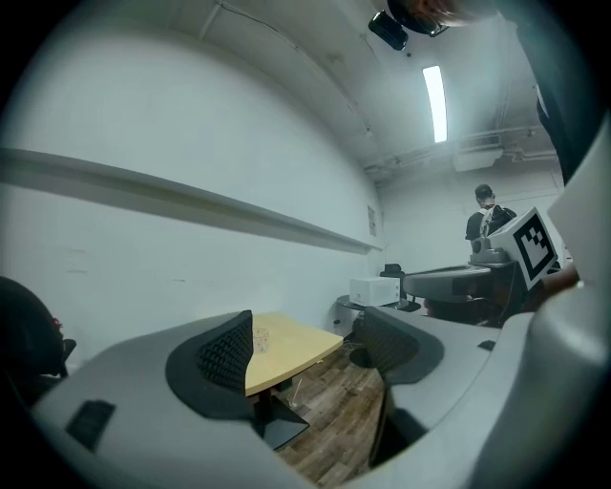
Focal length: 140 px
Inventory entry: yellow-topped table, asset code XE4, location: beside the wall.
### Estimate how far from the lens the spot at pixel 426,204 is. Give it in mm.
2460mm

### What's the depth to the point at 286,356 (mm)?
485mm

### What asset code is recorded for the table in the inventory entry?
The recorded asset code for the table is XE4.

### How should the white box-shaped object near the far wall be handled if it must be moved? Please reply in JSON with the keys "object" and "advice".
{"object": "white box-shaped object", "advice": "Check its weight and whether anything is attached to it, then support it from both sides and keep it level while moving it."}

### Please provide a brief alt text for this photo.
A fisheye view from a gripper shows a pale-walled room with a yellow-topped table and a person in the background.

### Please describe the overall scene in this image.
The image is a wide-angle, fisheye view of an indoor room with pale walls, a wood-patterned floor and a lit ceiling light. A pale yellow tabletop stands near the wall, partly framed by the grey and black gripper in the foreground. A person wearing a dark cap is visible in the background on the right, near a black-and-white square marker.

